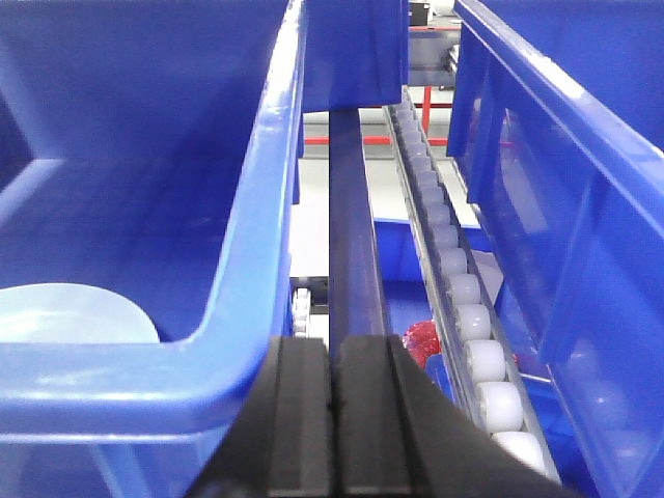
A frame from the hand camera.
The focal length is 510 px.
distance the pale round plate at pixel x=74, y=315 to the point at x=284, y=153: 24.7 cm
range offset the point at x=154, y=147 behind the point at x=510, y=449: 23.6 cm
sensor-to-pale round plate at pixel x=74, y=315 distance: 35.8 cm
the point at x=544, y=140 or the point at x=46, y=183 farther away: The point at x=46, y=183
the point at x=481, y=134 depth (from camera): 43.8 cm
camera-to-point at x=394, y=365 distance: 9.7 cm
